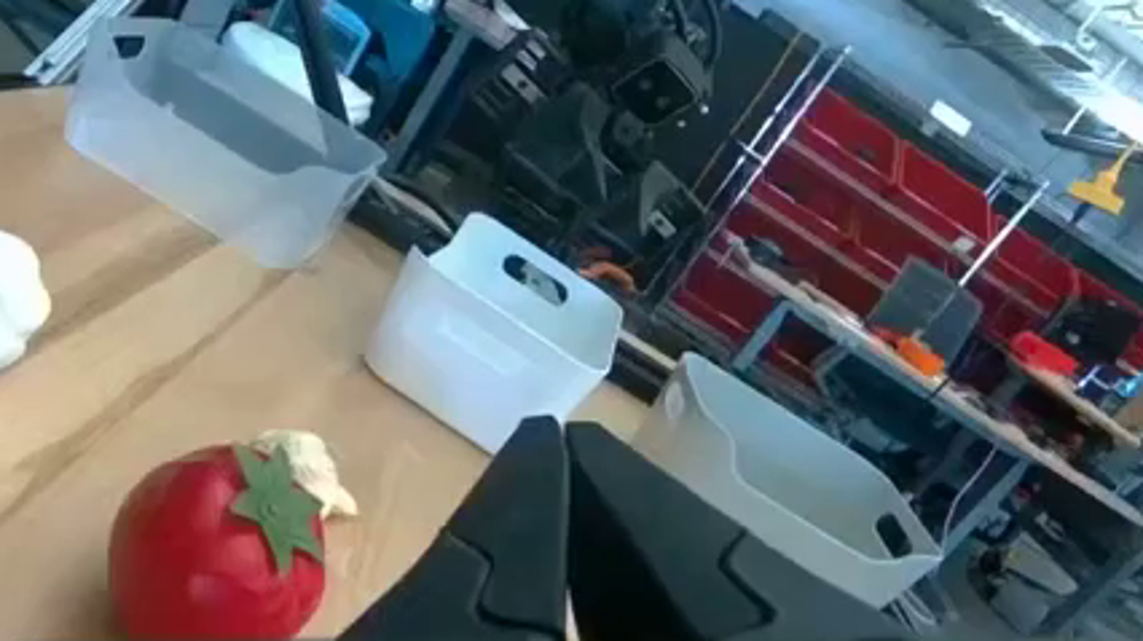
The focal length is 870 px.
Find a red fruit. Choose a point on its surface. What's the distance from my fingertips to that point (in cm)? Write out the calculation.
Where the fingertips would meet: pixel (563, 453), depth ≈ 10.9 cm
Red fruit: pixel (218, 543), depth ≈ 25.6 cm
Ahead = object depth − fingertip depth = 25.6 − 10.9 = 14.7 cm
Right of the fingertips ≈ -8.7 cm
Down from the fingertips ≈ 5.2 cm
Distance = √(ahead² + right² + down²) = √(14.7² + (-8.7)² + 5.2²) = 17.9 cm
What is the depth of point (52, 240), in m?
0.459
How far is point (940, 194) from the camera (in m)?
3.887
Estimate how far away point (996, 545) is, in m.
3.961
